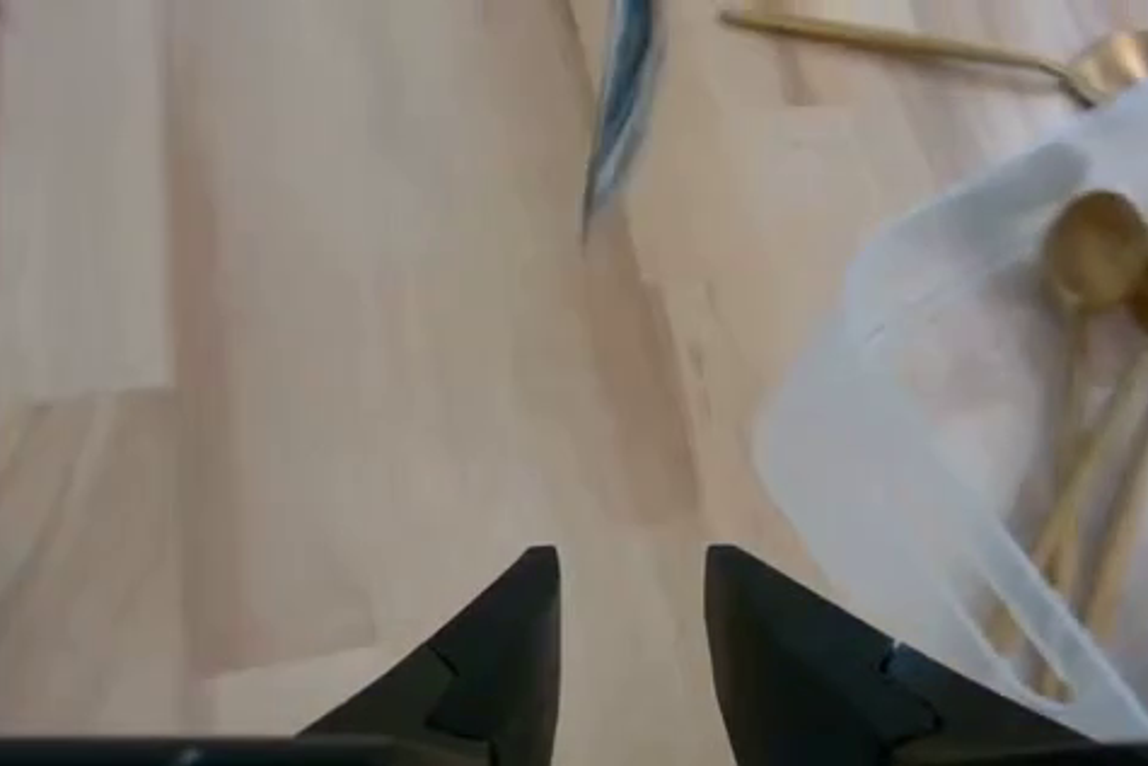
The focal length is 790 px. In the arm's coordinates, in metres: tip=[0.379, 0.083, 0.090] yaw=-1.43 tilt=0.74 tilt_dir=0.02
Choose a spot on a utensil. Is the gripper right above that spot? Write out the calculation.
Utensil: pixel (1125, 56)
Going straight down, the gripper lands at: (568, 652)
Error right in the image ≈ 0.208 m
Error up in the image ≈ 0.218 m
Image right, in the arm's axes = (cos(yaw), sin(yaw)) = (cos(-1.43), sin(-1.43)) = (0.140, -0.990)
Image up, in the arm's axes = (-sin(yaw), cos(yaw)) = (0.990, 0.140)
Move = error right × image right + error up × image up = 0.208 × (0.140, -0.990) + 0.218 × (0.990, 0.140) = (0.245, -0.175) m
Target = tip + move = (0.379, 0.083) + (0.245, -0.175) = (0.624, -0.092) m
Length of the move = √(0.245² + (-0.175)²) = 0.301 m
Lined up (within 0.02 m)? 0.301 ≥ 0.02, so no
